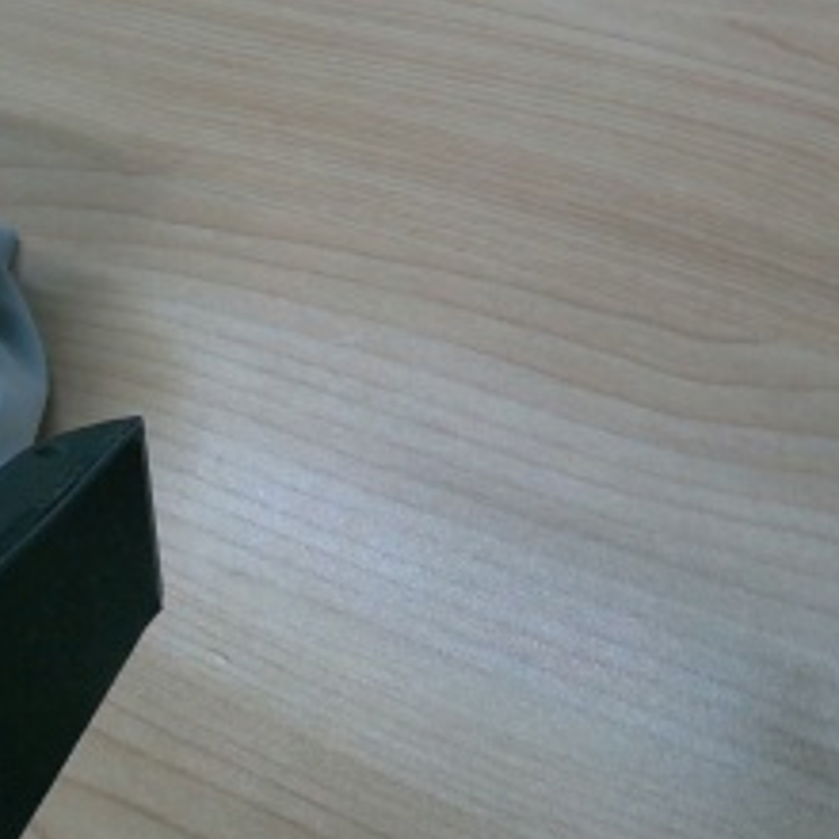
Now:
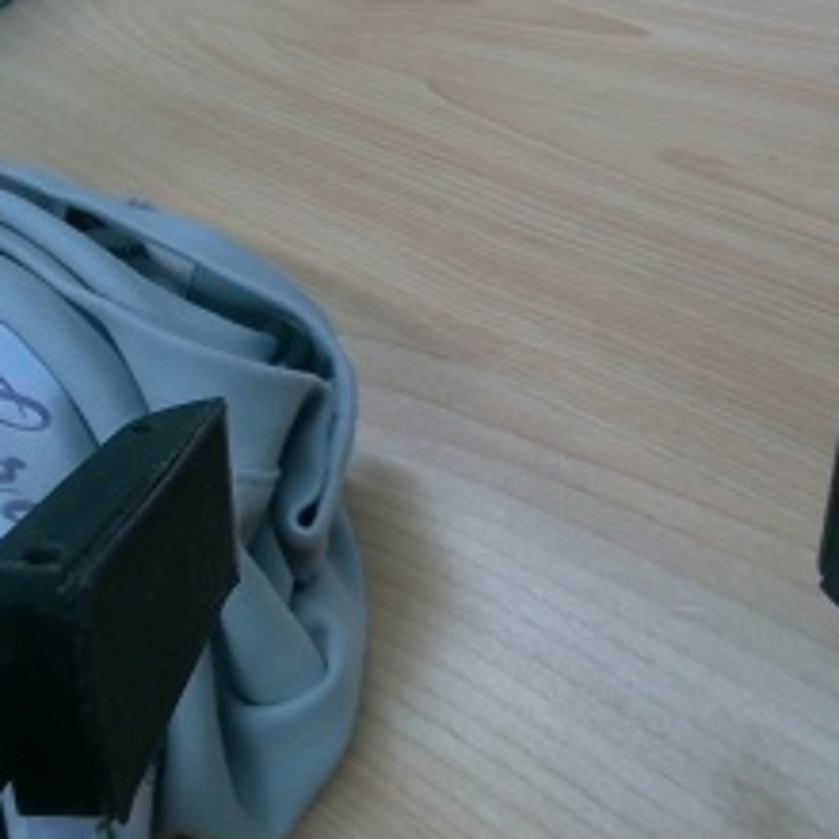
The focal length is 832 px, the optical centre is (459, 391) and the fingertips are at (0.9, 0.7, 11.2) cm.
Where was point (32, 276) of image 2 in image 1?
out of view
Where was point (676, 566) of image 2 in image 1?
[336, 305]
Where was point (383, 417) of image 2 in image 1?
[77, 232]
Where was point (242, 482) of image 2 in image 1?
out of view
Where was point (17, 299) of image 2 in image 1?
out of view
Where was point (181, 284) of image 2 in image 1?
out of view
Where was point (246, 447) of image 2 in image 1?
out of view
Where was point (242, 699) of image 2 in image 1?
out of view
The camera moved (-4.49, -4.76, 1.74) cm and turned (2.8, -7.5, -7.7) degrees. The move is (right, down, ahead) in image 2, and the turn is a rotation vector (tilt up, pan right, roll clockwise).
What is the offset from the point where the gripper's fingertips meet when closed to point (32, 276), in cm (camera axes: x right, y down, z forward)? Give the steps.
Same point in image 1: out of view, so can't triangulate
Estimated depth ≈ 15.0 cm
Right of the camera = (x - centre x) · depth / focal length = (32 - 459) · 15.0 / 832 = -7.7 cm
Down from the camera = (y - centre y) · depth / focal length = (276 - 391) · 15.0 / 832 = -2.1 cm
Offset = (right, down, depth) - fingertips = (-7.7, -2.1, 15.0) - (0.9, 0.7, 11.2) = (-8.6, -2.8, 3.8) cm
Between the fingers? no
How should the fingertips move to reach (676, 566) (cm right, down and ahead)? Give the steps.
Same point in image 1: (336, 305)
Lens distortion: small
With the camera's turn undone = (336, 305) rotated by (-2.8, 7.5, 7.7) degrees = (455, 338)
Shift in y = 338 - 566 = -228 px
Pixels from centre = 338 - 391 = -53 px
Depth = (focal length · move down - pixels from centre · move ahead) / shift = (832 · (-4.76) - (-53) · 1.74) / (-228) = (-3960.32 - (-92.22)) / (-228) = -3868.1 / (-228) = 17.0 cm
Right of the camera = (x - centre x) · depth / focal length = (676 - 459) · 17.0 / 832 = 4.4 cm
Down from the camera = (y - centre y) · depth / focal length = (566 - 391) · 17.0 / 832 = 3.6 cm
Offset = (right, down, depth) - fingertips = (4.4, 3.6, 17.0) - (0.9, 0.7, 11.2) = (3.5, 2.9, 5.8) cm
Between the fingers? no
